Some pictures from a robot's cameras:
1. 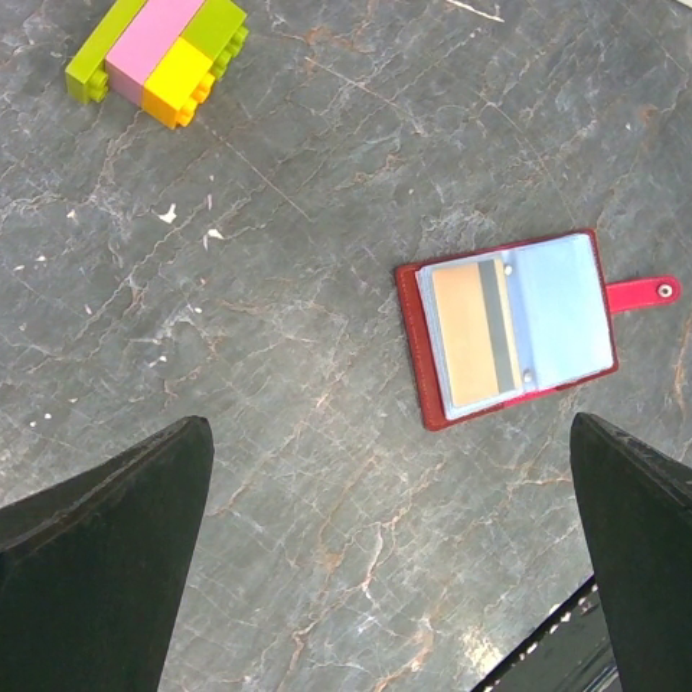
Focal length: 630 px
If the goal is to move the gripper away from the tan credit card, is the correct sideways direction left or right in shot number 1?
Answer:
Left
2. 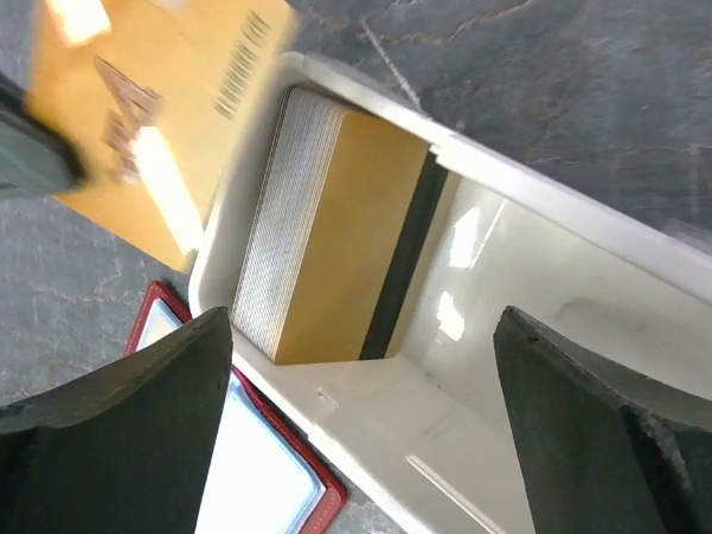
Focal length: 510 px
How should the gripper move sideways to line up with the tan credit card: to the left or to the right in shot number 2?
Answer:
Left
